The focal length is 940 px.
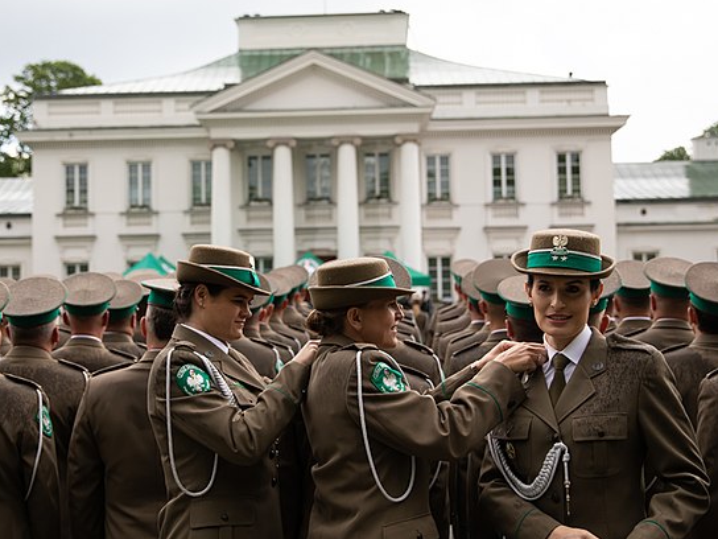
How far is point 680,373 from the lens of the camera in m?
5.89

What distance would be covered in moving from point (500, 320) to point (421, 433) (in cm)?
473

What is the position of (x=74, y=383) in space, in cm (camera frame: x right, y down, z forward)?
(-177, 71, 577)

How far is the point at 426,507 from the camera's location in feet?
12.8

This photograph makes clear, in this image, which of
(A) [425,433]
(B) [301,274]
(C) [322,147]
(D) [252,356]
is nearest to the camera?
(A) [425,433]

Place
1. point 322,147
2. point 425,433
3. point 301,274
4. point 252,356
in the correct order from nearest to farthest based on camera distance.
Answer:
1. point 425,433
2. point 252,356
3. point 301,274
4. point 322,147

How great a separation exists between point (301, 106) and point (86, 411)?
111ft

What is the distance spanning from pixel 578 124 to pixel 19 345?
35689 mm

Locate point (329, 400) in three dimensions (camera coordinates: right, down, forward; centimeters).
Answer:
(-12, 54, 383)

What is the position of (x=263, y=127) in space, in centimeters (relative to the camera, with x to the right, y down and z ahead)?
(-388, -576, 3779)

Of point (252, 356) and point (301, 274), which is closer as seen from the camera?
point (252, 356)

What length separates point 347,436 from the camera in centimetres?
379

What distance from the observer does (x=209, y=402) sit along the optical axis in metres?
4.02

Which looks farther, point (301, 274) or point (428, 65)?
point (428, 65)

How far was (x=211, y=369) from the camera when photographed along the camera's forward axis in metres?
4.16

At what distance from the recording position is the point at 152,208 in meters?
39.6

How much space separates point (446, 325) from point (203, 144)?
27.9 meters

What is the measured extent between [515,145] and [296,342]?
3128 centimetres

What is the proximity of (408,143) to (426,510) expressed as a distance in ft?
113

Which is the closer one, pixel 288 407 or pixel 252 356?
pixel 288 407

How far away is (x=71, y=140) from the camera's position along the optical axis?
3935 centimetres

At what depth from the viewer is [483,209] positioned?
39.6 metres

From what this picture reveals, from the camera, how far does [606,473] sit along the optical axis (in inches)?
146
